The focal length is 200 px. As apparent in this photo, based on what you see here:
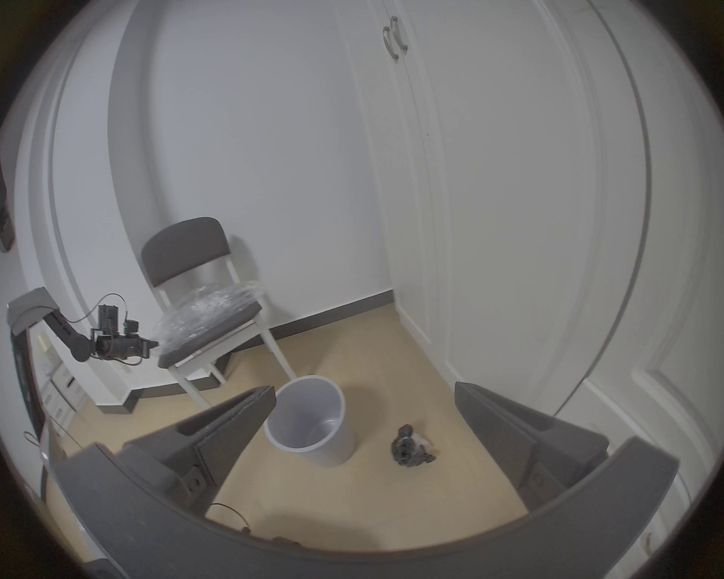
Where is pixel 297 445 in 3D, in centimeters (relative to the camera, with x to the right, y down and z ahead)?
(-20.2, 48.8, 49.5)

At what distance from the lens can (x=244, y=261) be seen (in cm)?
91.4

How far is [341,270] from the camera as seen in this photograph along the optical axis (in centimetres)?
107.1

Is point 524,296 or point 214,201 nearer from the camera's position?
point 524,296

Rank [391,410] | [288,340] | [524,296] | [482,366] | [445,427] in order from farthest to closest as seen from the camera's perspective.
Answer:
[288,340]
[391,410]
[445,427]
[482,366]
[524,296]

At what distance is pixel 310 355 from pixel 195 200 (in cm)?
98.7

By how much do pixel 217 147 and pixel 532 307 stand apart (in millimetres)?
1249

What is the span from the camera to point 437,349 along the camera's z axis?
64.1 centimetres

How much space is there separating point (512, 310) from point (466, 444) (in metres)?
0.47

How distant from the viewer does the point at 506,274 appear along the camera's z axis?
0.28 metres

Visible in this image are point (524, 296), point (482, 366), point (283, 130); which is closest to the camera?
point (524, 296)

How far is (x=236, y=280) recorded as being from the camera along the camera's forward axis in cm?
82.5

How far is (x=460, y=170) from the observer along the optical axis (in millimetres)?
298

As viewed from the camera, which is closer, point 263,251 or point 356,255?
point 263,251

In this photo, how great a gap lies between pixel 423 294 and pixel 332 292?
60.2cm

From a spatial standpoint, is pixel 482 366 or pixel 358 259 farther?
pixel 358 259

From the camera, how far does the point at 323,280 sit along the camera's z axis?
3.503ft

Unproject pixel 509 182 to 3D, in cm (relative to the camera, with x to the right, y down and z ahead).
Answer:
(21.3, -15.4, 21.4)

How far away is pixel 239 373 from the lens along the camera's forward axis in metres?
0.92

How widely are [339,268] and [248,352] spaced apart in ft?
2.52

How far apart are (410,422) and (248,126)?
4.589 feet

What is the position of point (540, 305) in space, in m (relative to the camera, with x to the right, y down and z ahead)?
(0.267, 0.024, 0.225)

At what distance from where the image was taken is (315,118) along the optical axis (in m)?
0.72
